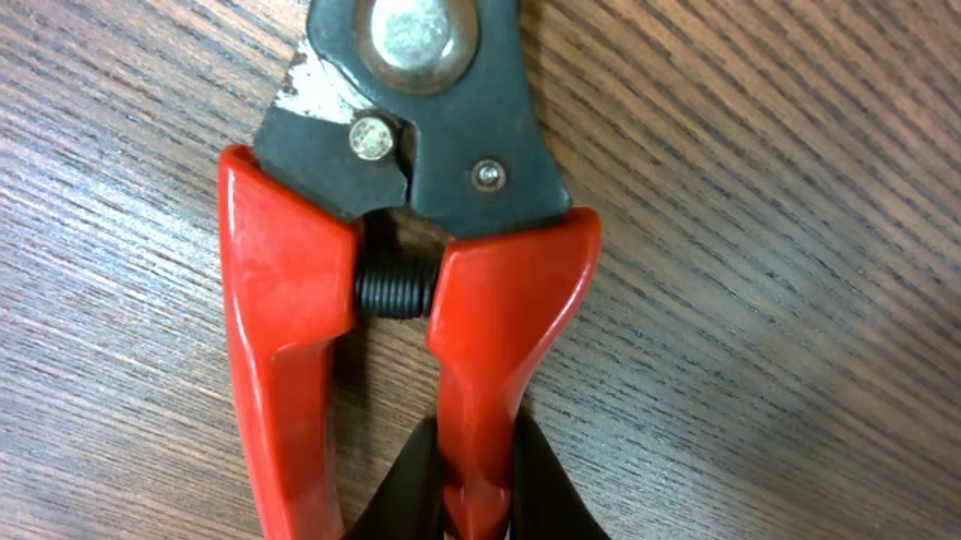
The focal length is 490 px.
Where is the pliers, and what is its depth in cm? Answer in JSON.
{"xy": [398, 128], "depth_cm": 6.5}
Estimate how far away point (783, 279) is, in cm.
8.5
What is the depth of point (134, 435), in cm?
9.7
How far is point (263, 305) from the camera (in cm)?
6.8
